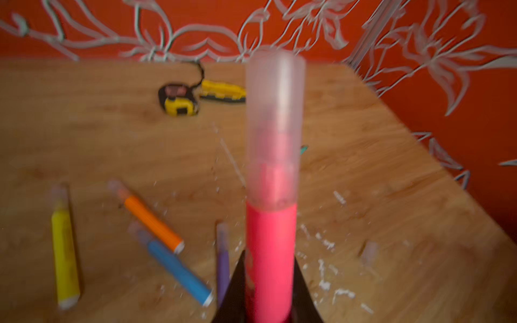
If something is placed just right of the yellow pen near (67, 278) in the picture, is it on the side of the yellow pen near (67, 278) that faces the blue pen near (198, 290)?
Answer:
yes
Splitting the picture with one vertical line so the orange pen near (133, 204) and the purple pen near (221, 228) land on different sides, which side gets the purple pen near (221, 228): right or left?
Answer:
right
Mirror this picture across its horizontal midline: is the orange pen near (133, 204) now right or left of centre?
Answer:
left
